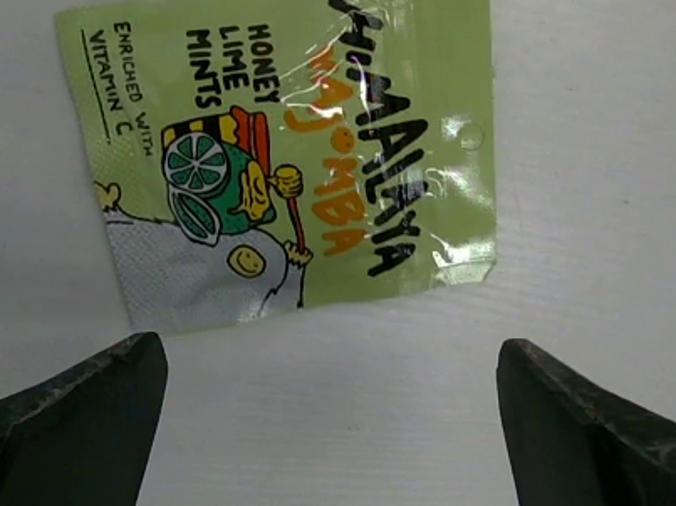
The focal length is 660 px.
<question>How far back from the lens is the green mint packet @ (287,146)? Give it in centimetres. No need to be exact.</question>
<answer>Estimated at 17 centimetres.</answer>
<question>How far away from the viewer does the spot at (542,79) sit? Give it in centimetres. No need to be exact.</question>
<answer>About 18 centimetres.</answer>
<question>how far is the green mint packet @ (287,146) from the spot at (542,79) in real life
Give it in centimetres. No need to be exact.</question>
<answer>Roughly 7 centimetres.</answer>
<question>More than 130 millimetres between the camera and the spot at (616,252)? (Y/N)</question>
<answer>Y</answer>
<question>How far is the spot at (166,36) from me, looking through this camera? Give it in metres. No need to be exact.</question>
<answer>Depth: 0.16 metres.</answer>
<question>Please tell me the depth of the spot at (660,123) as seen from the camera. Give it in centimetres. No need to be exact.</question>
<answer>19 centimetres or so.</answer>
